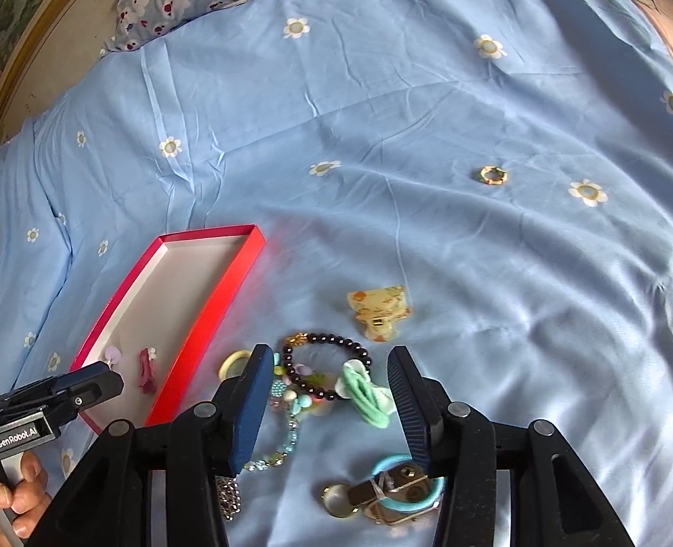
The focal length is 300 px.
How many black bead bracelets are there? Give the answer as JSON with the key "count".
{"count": 1}
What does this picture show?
A black gripper is held over a blue flowered sheet with bracelets, hair accessories and other small items on it, next to a shallow open box with red edges.
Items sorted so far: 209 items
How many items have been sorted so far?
So far, 209 items have been sorted.
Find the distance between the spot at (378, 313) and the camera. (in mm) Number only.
200
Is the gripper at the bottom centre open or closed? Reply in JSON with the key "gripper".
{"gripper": "open"}
